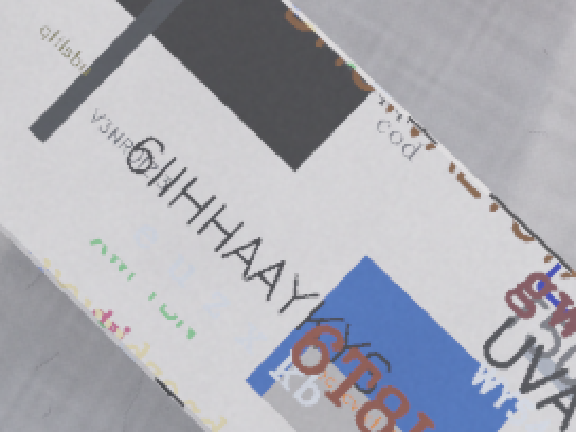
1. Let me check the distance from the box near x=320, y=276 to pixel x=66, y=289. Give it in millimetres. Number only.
35
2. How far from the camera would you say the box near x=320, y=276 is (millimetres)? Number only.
258
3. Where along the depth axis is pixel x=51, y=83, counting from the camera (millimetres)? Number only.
263
